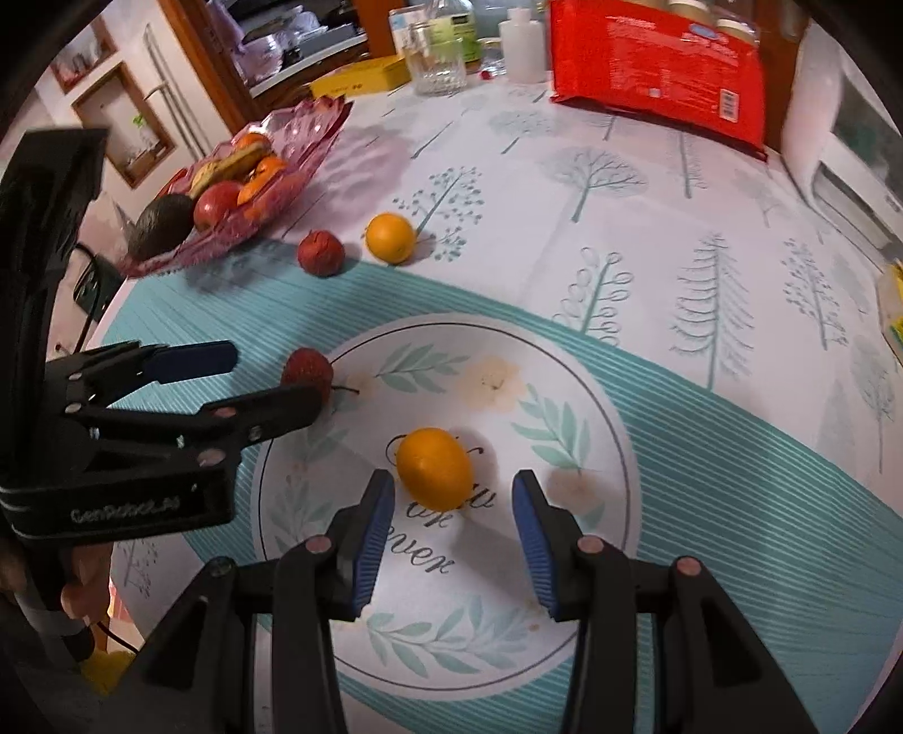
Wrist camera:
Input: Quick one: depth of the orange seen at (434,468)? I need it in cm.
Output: Roughly 13.6 centimetres.
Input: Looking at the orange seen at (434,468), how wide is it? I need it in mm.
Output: I'd estimate 38 millimetres.
